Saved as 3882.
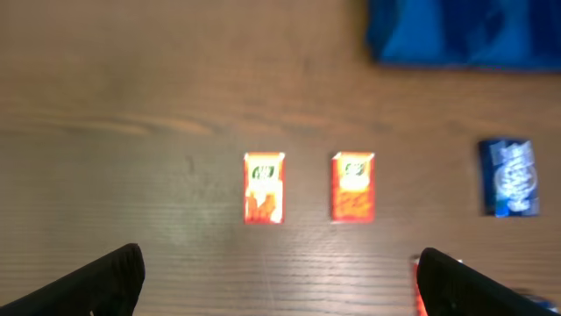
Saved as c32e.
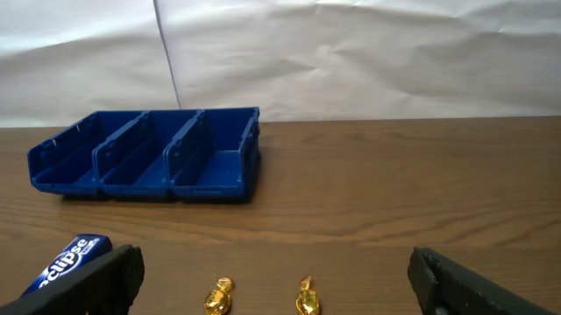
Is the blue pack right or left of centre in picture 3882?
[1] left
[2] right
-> 2
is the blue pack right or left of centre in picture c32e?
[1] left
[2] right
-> 1
